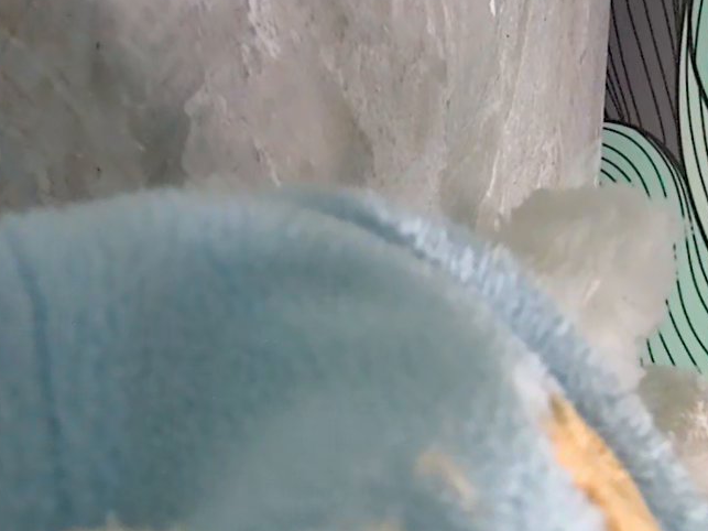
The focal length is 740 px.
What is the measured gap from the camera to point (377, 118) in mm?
247

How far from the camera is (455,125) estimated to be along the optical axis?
0.32 meters

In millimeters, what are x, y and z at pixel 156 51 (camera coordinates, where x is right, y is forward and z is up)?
(-39, 153, 37)

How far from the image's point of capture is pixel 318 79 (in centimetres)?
21.4

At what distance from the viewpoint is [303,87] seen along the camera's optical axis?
0.674 feet

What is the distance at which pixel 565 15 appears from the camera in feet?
1.66

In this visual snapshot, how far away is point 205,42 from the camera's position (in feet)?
0.55

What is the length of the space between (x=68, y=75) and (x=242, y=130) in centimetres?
5.3

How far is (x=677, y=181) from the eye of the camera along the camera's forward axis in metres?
0.70

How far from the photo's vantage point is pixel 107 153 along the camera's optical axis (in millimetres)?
139

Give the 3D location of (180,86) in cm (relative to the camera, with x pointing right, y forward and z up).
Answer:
(-3.6, 15.9, 3.3)

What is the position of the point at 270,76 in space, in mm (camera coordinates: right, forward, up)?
(-21, 190, 41)

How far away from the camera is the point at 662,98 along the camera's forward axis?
709 mm

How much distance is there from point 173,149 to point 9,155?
0.04m
